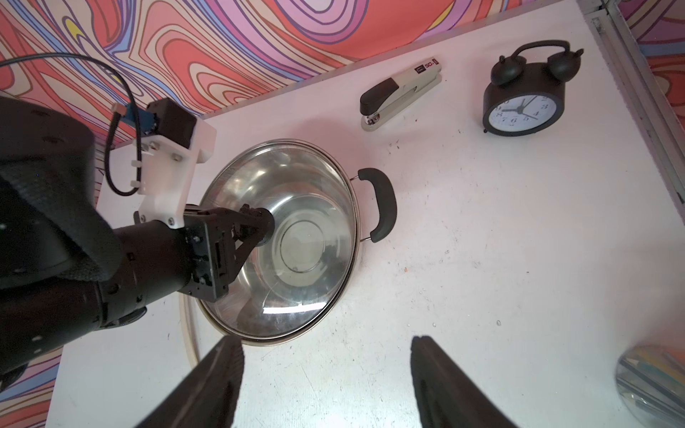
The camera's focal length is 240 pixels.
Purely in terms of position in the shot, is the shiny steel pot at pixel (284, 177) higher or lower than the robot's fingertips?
higher
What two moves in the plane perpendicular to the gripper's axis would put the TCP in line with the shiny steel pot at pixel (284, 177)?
8.3cm left; 4.3cm down
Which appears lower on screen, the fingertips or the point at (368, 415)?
the point at (368, 415)
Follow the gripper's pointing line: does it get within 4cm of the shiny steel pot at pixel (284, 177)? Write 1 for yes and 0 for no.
0
